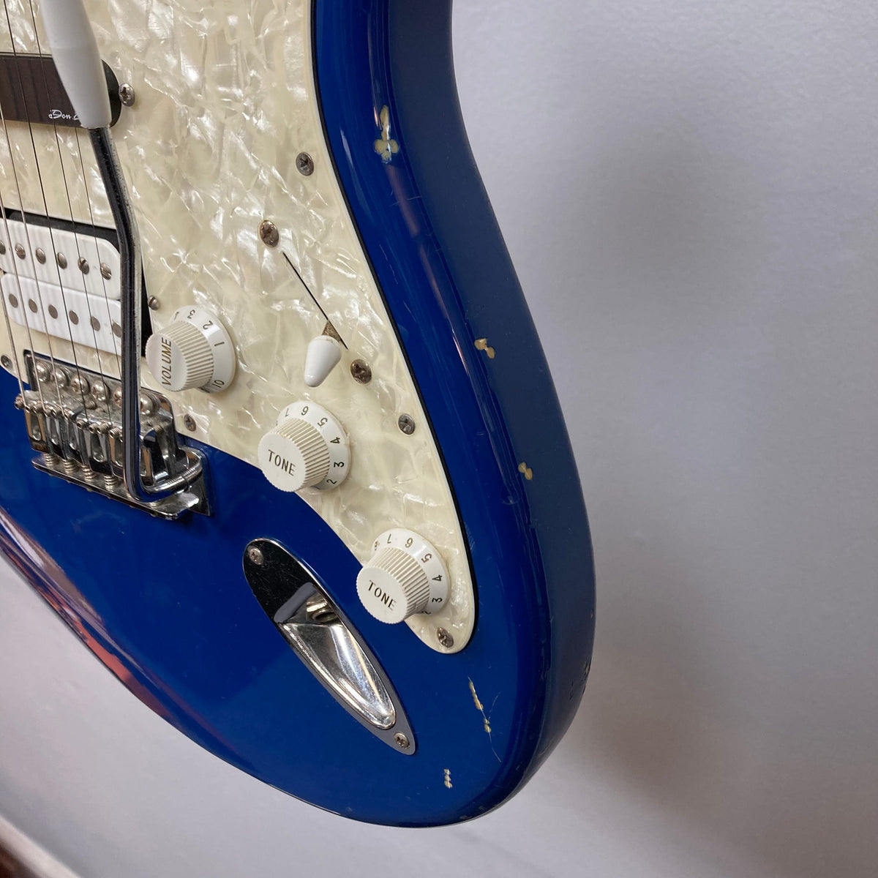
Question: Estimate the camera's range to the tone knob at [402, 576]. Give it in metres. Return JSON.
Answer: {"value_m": 0.339}

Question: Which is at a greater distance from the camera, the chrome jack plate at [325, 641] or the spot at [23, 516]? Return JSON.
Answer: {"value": "spot at [23, 516]"}

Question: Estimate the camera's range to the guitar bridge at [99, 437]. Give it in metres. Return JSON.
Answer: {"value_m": 0.416}

